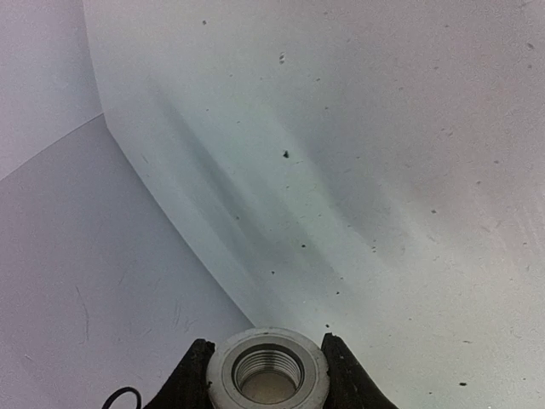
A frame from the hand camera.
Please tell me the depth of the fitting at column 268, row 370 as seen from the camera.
About 3.3 inches
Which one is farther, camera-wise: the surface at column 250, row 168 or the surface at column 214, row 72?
The surface at column 250, row 168
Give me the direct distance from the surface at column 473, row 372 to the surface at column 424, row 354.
About 1.5 inches
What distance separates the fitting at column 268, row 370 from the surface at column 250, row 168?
About 5.3 inches
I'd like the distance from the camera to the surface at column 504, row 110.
About 2.5 inches
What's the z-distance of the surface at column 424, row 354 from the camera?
About 6.4 inches
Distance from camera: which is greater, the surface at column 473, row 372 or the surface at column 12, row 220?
The surface at column 12, row 220
